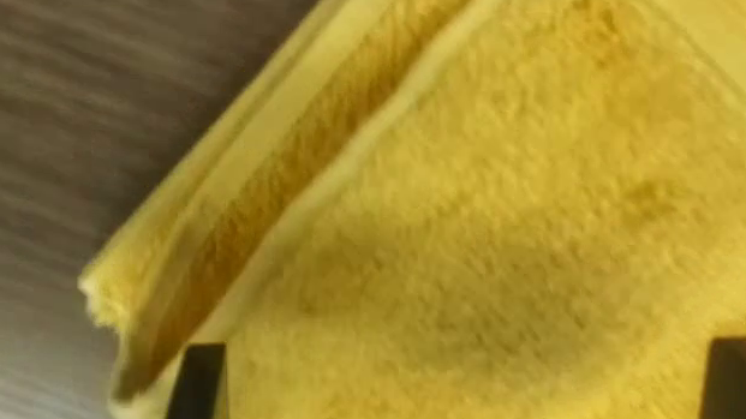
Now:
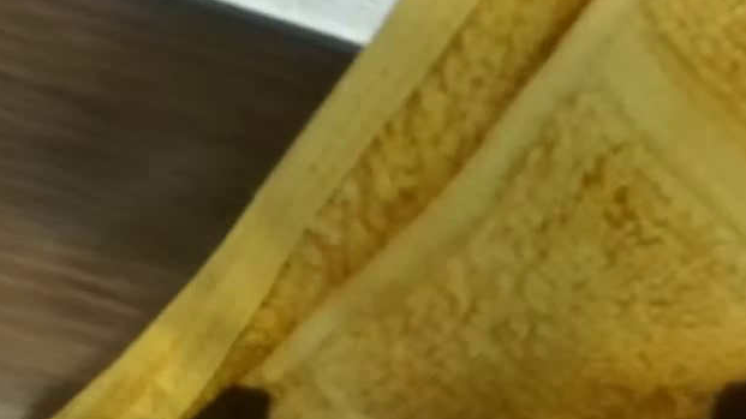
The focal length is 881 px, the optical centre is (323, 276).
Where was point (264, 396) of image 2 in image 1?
moved
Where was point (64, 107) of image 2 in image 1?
out of view
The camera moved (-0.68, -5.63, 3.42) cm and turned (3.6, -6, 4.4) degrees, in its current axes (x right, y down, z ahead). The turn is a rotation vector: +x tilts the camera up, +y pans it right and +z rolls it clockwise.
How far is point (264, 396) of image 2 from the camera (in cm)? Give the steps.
Match in image 1: it moved, so can't triangulate
Estimated depth: about 13.9 cm
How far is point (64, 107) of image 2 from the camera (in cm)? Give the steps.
Match in image 1: out of view, so can't triangulate
Estimated depth: about 12.9 cm
